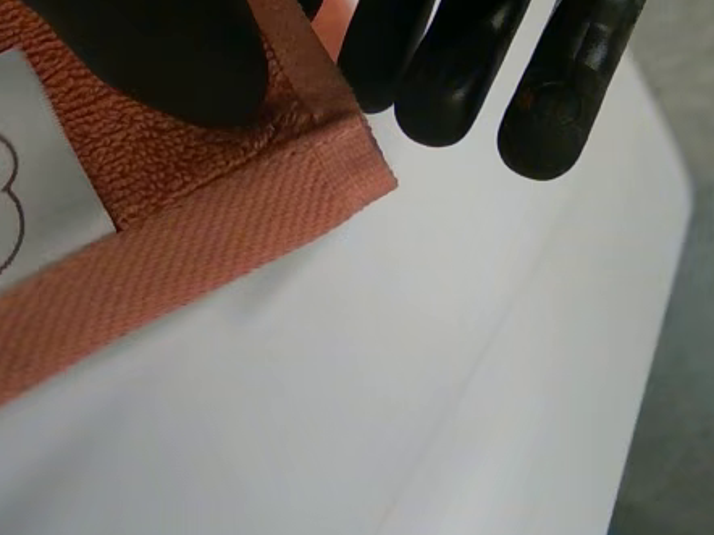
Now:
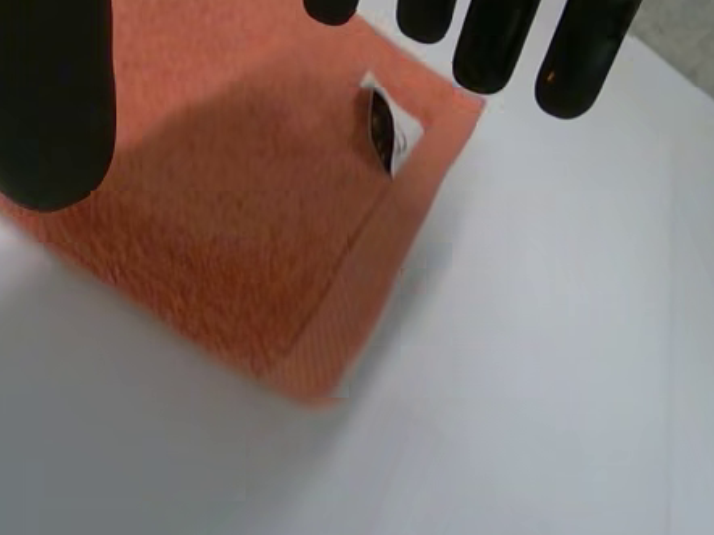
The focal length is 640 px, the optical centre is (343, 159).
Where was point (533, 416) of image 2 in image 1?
[306, 388]
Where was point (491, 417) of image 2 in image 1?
[261, 380]
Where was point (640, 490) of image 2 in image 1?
[380, 476]
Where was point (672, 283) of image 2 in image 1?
[517, 295]
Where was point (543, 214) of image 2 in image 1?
[418, 195]
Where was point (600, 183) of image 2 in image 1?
[496, 179]
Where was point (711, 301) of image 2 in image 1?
[548, 321]
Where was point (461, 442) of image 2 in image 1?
[216, 395]
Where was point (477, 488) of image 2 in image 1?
[212, 442]
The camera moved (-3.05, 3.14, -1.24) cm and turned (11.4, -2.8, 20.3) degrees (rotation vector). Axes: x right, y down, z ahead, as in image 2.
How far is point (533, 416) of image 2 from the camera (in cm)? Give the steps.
Match in image 1: (306, 388)
Lens distortion: small
With the camera's turn undone = (306, 388) rotated by (-11.4, 2.8, -20.3) degrees = (449, 535)
Disparity in y = 535 − 416 = 119 px
Pixels from centre = 535 − 159 = 376 px
Depth = (focal length × move down − pixels from centre × move ahead) ÷ disparity = (640 × 3.14 − 376 × (-1.24)) ÷ 119 = (2009.6 − (-466.24)) ÷ 119 = 2475.84 ÷ 119 = 20.8 cm
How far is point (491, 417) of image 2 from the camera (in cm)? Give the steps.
Match in image 1: (261, 380)
Lens distortion: small
With the camera's turn undone = (261, 380) rotated by (-11.4, 2.8, -20.3) degrees = (399, 543)
Disparity in y = 543 − 417 = 126 px
Pixels from centre = 543 − 159 = 384 px
Depth = (focal length × move down − pixels from centre × move ahead) ÷ disparity = (640 × 3.14 − 384 × (-1.24)) ÷ 126 = (2009.6 − (-476.16)) ÷ 126 = 2485.76 ÷ 126 = 19.7 cm
